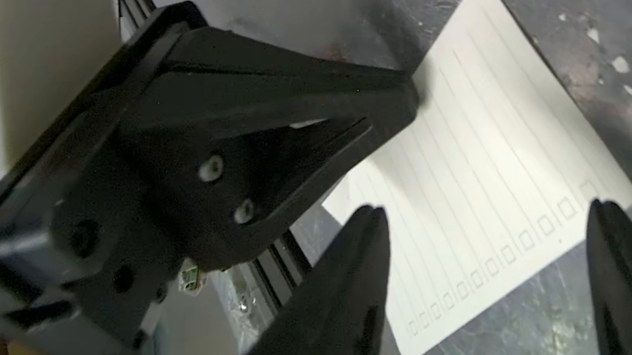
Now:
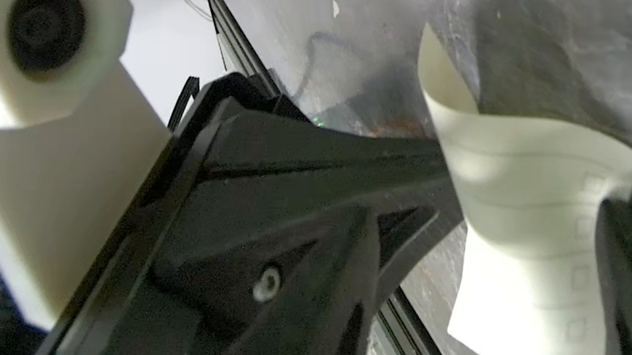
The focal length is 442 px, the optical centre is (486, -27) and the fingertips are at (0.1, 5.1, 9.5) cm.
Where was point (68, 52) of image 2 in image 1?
out of view
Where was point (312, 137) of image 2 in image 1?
[268, 51]
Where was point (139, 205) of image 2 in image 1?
[93, 91]
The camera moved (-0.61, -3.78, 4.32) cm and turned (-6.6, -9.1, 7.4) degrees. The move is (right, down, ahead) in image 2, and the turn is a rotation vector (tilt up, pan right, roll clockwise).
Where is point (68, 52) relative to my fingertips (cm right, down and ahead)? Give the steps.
In image 1: out of view, so can't triangulate
Depth ≈ 9.9 cm
Right of the camera = (x - centre x) · depth / focal length = (68 - 486) · 9.9 / 442 = -9.4 cm
Down from the camera = (y - centre y) · depth / focal length = (52 - (-27)) · 9.9 / 442 = 1.8 cm
Offset = (right, down, depth) - fingertips = (-9.4, 1.8, 9.9) - (0.1, 5.1, 9.5) = (-9.5, -3.3, 0.4) cm
Between the fingers? no
